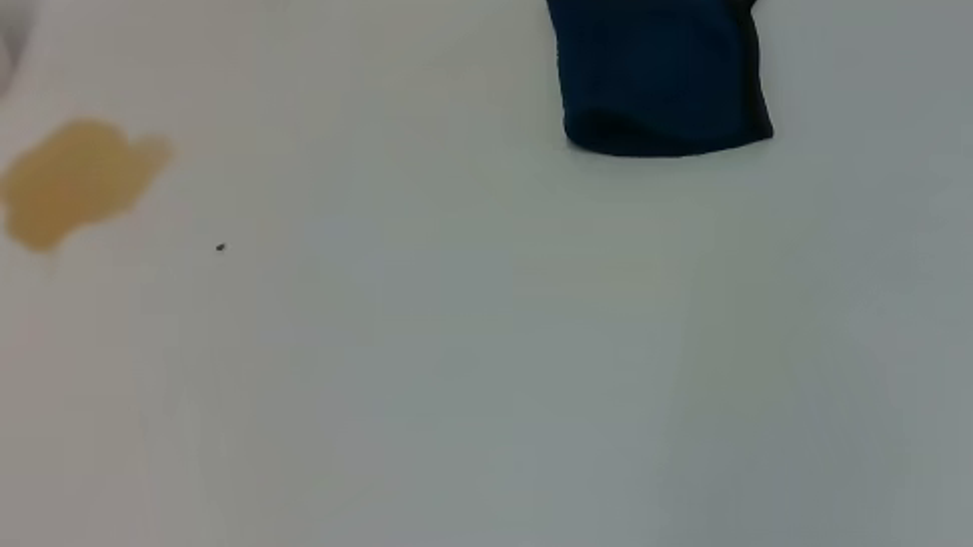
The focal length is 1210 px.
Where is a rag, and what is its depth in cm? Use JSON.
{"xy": [661, 63], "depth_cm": 63.1}
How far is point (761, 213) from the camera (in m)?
0.592
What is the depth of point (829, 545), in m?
0.499
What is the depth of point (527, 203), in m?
0.595
